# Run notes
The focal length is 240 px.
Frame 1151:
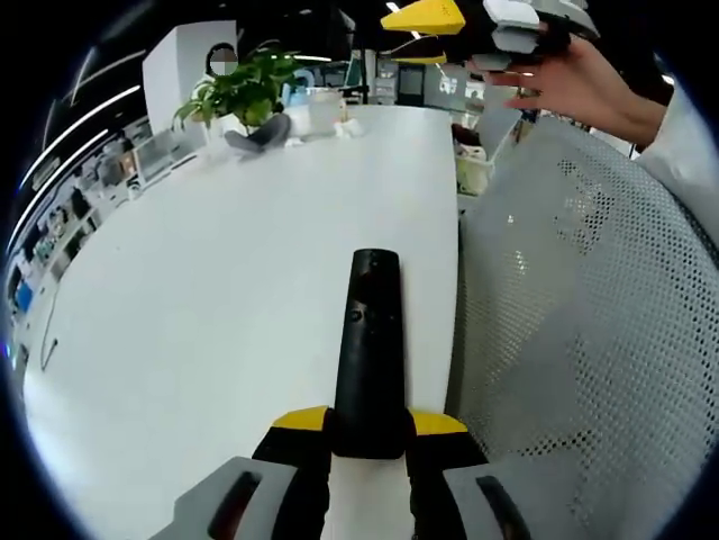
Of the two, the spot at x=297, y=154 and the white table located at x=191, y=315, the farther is the spot at x=297, y=154.
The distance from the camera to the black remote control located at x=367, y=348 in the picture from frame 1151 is 121 millimeters.
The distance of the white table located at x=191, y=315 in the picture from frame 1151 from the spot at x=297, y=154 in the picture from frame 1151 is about 393 millimeters.
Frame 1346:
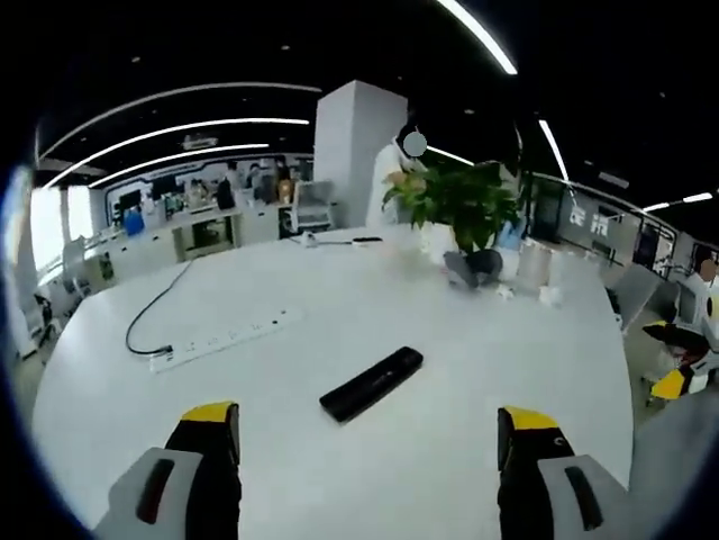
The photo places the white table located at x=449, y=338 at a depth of 367 millimeters.
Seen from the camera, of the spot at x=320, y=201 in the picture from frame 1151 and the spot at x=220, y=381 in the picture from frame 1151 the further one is the spot at x=320, y=201 in the picture from frame 1151.
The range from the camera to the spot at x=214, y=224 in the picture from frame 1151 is 257 millimeters.
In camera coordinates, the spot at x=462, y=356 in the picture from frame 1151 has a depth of 164 millimeters.
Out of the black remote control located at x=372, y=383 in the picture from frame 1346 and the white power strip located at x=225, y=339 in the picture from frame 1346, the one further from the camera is the white power strip.
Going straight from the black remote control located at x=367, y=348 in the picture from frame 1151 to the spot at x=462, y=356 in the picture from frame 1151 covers 84 millimeters.
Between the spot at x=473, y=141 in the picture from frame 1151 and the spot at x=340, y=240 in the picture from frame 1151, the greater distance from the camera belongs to the spot at x=473, y=141 in the picture from frame 1151.
